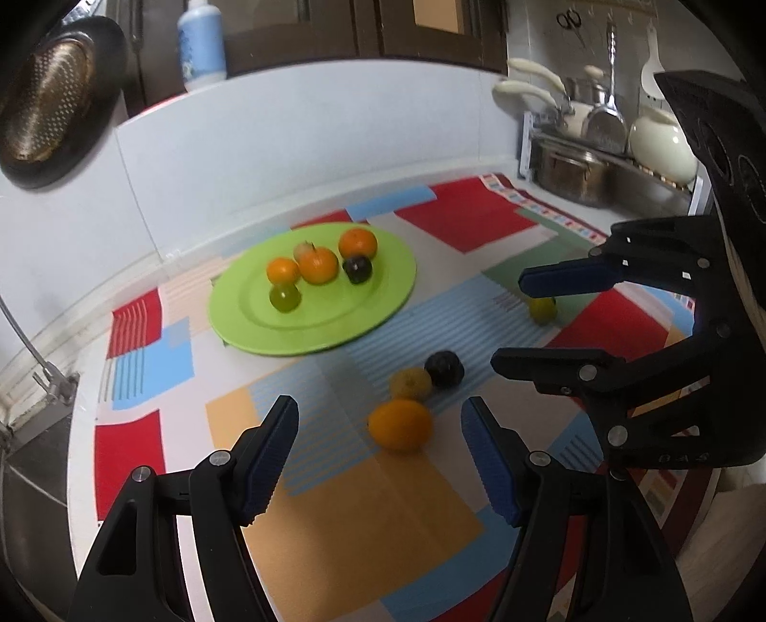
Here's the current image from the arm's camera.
- teleop here, will the yellowish fruit at [400, 424] fit between the pads at 60 mm open? Return a boolean.
- True
- Would a ruler show the dark fruit at [445, 370] as wider than 50 mm? Return a boolean.
- False
- How far is the green plate from where the picture was taken? [mm]
- Around 266 mm
